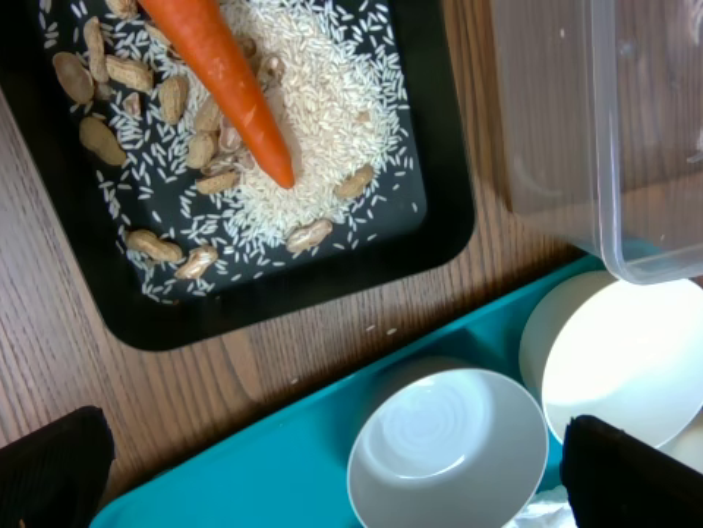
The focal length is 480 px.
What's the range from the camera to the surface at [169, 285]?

I'd say 25.4 centimetres.

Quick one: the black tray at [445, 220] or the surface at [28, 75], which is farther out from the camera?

The black tray at [445, 220] is farther.

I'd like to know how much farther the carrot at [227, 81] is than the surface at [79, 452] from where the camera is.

Close to 12.3 centimetres.

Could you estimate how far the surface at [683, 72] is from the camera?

The depth is 29.0 centimetres.

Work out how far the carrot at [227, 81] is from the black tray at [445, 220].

Approximately 13.1 centimetres.

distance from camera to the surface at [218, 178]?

I'd estimate 23.8 centimetres.

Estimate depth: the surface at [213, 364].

I'd estimate 27.5 centimetres.

